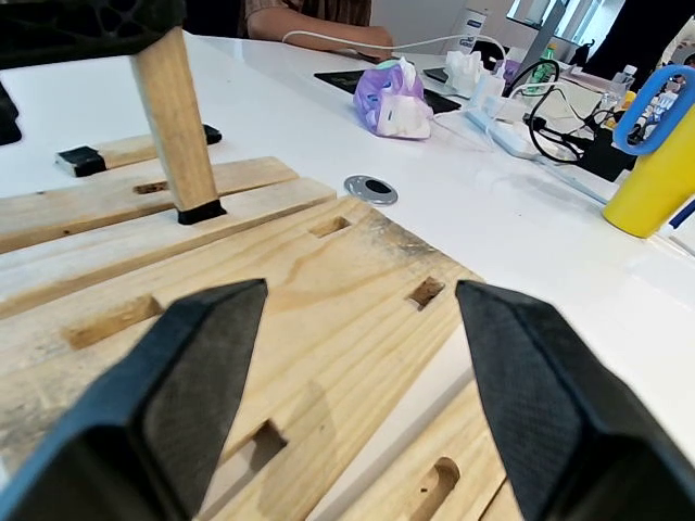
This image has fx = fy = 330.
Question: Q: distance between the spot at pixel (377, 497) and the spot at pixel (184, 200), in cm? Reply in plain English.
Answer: My estimate is 18.6 centimeters.

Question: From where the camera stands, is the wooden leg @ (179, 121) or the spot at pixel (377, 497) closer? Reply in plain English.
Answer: Going with the spot at pixel (377, 497).

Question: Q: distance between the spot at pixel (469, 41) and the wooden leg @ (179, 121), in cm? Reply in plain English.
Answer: Looks like 128.0 centimeters.

